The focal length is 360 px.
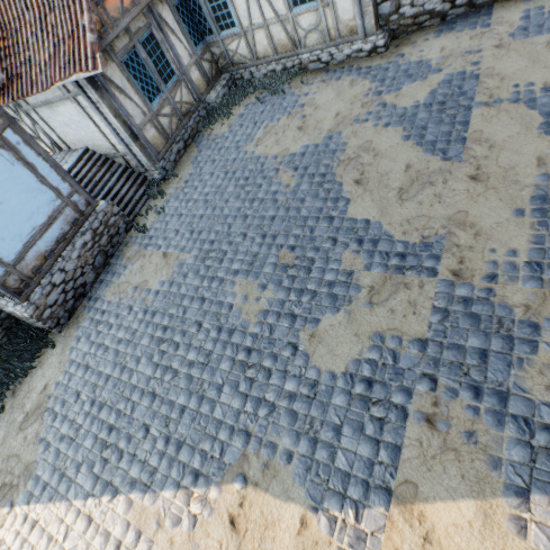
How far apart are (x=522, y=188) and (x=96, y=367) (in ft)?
27.1

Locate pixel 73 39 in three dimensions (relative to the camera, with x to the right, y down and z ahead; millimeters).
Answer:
(-4172, -4843, 7272)

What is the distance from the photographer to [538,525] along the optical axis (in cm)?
369

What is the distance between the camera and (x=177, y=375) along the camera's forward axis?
6245 mm

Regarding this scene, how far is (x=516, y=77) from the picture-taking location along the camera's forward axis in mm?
7501

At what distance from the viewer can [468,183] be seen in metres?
6.42

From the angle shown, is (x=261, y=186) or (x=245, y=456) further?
(x=261, y=186)

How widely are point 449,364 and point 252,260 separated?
3901mm

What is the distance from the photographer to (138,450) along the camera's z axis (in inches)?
223

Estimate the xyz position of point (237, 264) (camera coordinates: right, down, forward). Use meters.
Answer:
(-0.78, -0.20, 7.28)

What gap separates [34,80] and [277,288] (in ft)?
25.0

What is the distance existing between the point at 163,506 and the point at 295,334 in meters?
3.17

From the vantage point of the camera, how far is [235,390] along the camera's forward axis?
567 cm

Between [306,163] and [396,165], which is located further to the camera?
[306,163]

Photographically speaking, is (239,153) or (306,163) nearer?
(306,163)

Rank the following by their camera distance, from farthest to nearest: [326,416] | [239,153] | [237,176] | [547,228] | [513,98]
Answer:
[239,153] → [237,176] → [513,98] → [547,228] → [326,416]

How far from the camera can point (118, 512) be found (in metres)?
5.17

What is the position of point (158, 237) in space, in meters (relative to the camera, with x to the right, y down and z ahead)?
(-2.95, -0.92, 8.84)

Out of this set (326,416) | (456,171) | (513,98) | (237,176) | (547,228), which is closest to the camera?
(326,416)

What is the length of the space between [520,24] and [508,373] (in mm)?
8141

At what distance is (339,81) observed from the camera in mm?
9881

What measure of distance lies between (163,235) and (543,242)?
24.4 ft

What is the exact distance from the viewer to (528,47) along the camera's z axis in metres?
7.88
